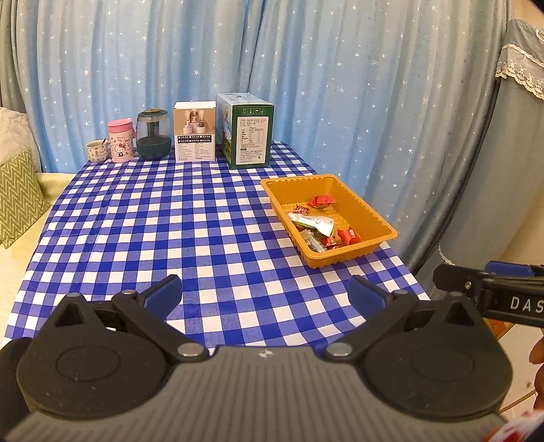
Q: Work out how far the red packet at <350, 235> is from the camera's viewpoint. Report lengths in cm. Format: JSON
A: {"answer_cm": 50.7}
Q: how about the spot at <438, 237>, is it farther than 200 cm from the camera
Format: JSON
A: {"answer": false}
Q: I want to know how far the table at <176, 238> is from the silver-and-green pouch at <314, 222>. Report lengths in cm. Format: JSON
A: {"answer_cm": 29.0}
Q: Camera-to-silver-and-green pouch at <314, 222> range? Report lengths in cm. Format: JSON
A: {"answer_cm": 53.6}
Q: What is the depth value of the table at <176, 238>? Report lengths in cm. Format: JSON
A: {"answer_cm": 49.5}
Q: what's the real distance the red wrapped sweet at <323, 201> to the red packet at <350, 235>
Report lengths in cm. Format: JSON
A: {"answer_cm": 13.3}
